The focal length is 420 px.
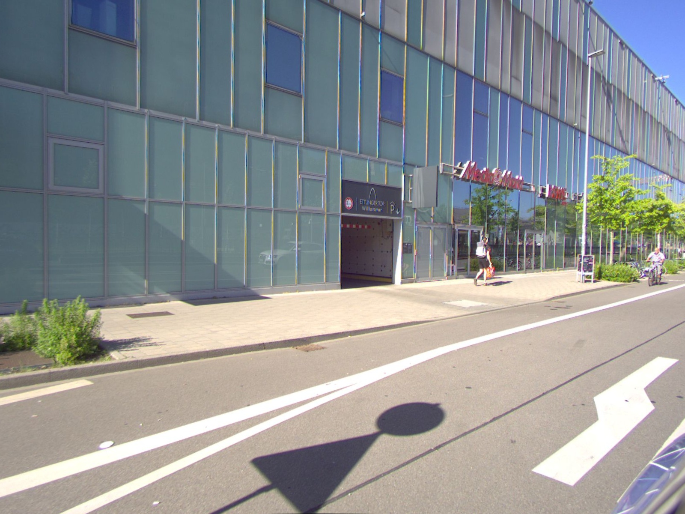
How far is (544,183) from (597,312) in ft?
50.7

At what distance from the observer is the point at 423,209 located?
17.7m

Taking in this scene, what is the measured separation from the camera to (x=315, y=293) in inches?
509

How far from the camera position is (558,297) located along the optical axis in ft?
49.6

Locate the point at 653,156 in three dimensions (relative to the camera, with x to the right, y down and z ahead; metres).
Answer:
(29.25, -9.07, 41.38)

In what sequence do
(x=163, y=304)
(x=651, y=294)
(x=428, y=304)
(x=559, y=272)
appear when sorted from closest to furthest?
(x=163, y=304) → (x=428, y=304) → (x=651, y=294) → (x=559, y=272)

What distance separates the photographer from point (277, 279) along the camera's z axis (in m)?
12.9

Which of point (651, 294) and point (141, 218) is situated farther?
point (651, 294)

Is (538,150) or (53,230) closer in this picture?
(53,230)

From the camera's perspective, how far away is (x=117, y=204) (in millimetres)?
9737

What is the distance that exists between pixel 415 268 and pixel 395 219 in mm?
2103

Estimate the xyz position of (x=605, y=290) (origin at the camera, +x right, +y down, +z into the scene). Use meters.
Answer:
(10.36, 1.27, 17.32)

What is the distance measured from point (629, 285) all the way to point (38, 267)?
22.2m

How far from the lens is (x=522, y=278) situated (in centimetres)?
2034

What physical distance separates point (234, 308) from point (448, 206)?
12087mm

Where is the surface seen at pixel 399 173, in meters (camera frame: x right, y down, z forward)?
(2.19, -3.13, 16.58)

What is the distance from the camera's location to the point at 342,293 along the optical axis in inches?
522

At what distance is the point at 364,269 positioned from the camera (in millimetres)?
19059

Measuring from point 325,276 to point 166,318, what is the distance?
653 cm

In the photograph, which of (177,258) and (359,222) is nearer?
(177,258)

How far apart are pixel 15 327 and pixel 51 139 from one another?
4.74 m

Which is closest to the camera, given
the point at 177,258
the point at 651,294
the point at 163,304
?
the point at 163,304

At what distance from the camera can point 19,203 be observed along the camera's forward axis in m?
8.48
